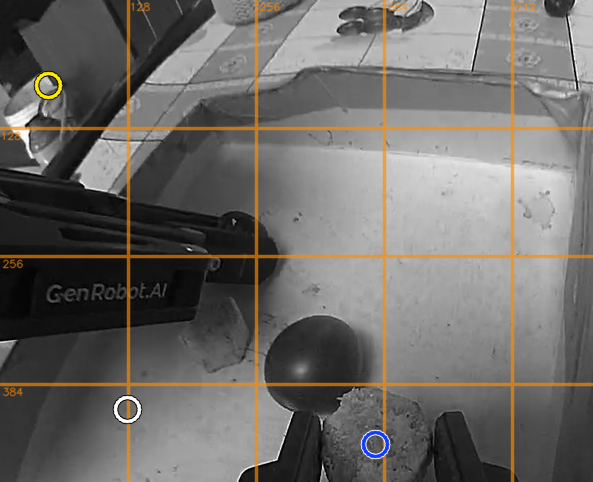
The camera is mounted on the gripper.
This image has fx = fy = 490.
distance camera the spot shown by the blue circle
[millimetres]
105 millimeters
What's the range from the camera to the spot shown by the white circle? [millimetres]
178 millimeters
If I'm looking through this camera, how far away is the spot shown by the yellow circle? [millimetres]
1543 millimeters
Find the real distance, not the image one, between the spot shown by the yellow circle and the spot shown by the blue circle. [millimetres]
1816 millimeters
